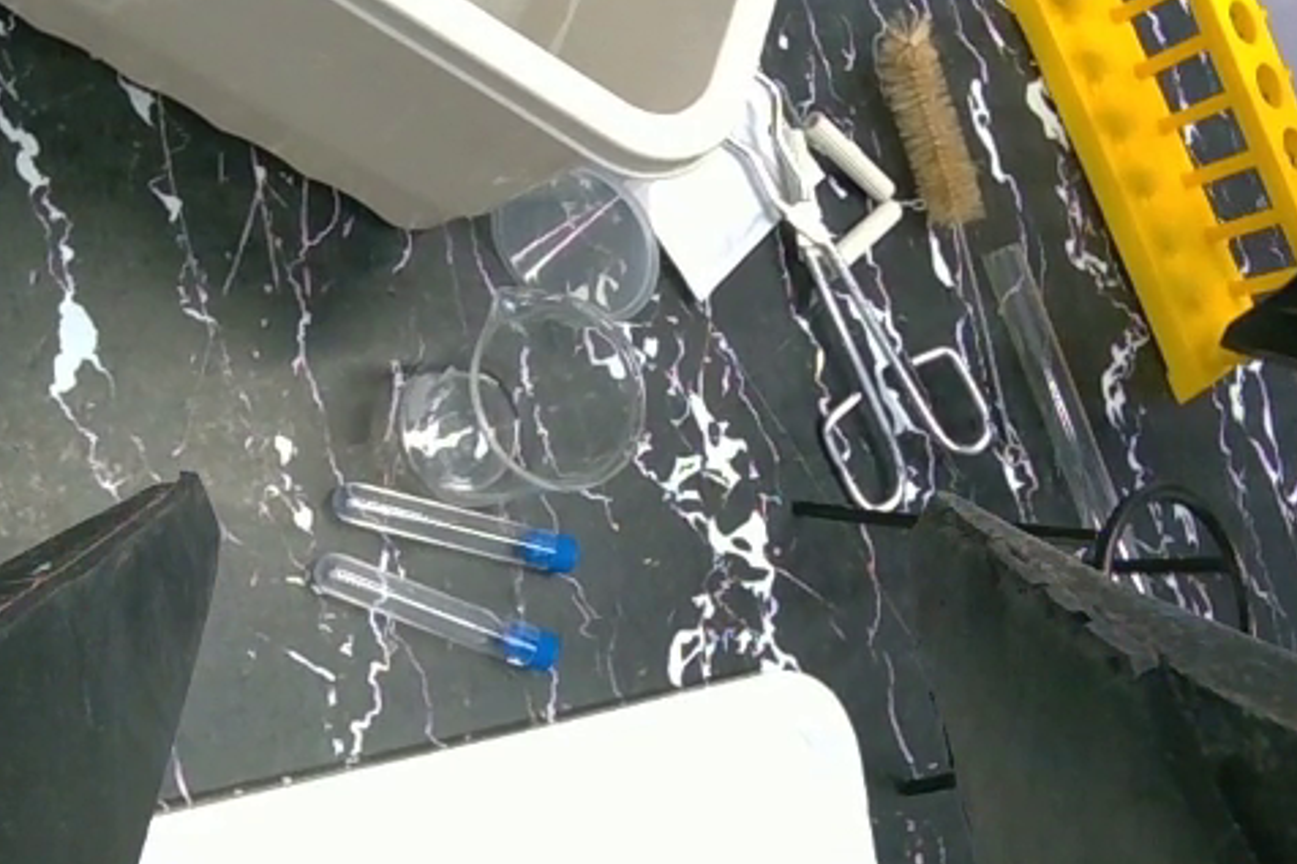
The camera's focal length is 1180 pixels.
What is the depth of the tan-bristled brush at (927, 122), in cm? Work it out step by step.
Real span ≈ 9.4 cm
Opposite edges: (894, 21), (960, 223)
Span in pixels = √((960 − 894)² + (223 − 21)²) = 213 px
Distance from the camera = focal length × real span ÷ span in pixels = 1180 × 9.4 ÷ 213 = 52.1 cm
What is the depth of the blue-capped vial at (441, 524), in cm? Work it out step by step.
Real span ≈ 8.3 cm
Opposite edges: (334, 499), (575, 557)
Span in pixels = √((575 − 334)² + (557 − 499)²) = 248 px
Distance from the camera = focal length × real span ÷ span in pixels = 1180 × 8.3 ÷ 248 = 39.5 cm
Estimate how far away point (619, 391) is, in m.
0.432
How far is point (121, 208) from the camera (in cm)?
35.5
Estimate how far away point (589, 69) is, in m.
0.364
